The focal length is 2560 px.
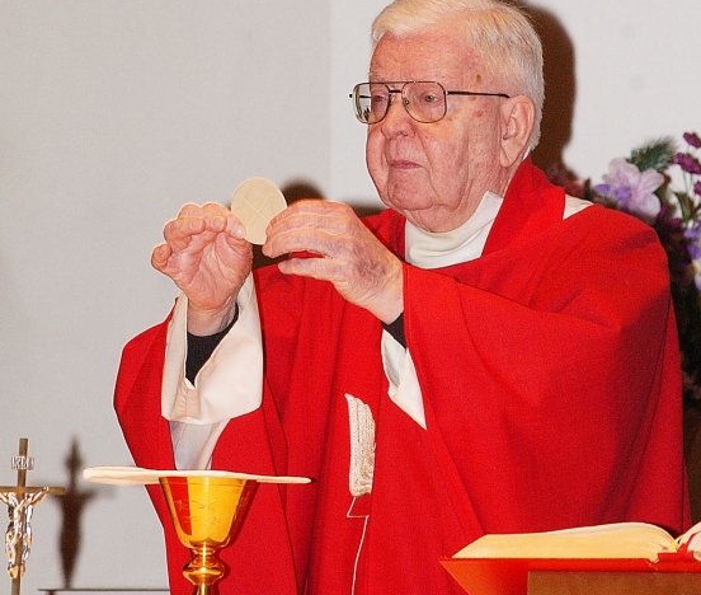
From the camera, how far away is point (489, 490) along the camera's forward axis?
523 centimetres

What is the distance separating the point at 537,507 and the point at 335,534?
3.14 ft

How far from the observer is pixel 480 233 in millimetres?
6666

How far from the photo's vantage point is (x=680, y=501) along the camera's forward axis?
19.7 ft

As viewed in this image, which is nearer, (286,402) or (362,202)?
(286,402)

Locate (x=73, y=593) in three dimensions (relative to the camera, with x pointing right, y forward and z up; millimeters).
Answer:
(-1024, 9430, -1090)

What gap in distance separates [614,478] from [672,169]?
3.81 meters

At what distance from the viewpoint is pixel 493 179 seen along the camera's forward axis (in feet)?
21.7

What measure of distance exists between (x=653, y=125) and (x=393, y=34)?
3.43m

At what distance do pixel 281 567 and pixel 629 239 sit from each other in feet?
3.81

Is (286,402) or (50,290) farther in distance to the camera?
(50,290)

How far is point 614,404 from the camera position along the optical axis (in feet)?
17.9

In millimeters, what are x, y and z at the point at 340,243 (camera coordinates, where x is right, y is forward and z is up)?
(-18, 4946, 104)

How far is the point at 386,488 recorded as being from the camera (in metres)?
5.87

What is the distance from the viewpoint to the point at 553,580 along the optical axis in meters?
3.45

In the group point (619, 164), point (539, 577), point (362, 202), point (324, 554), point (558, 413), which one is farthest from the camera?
point (362, 202)

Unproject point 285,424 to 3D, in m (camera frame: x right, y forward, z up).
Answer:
(-0.17, 6.51, -0.32)

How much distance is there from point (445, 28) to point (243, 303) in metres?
0.91

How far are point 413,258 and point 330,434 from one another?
0.68 meters

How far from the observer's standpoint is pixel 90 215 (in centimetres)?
1073

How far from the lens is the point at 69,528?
34.1 feet

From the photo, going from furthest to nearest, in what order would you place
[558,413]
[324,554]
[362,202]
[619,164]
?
[362,202], [619,164], [324,554], [558,413]
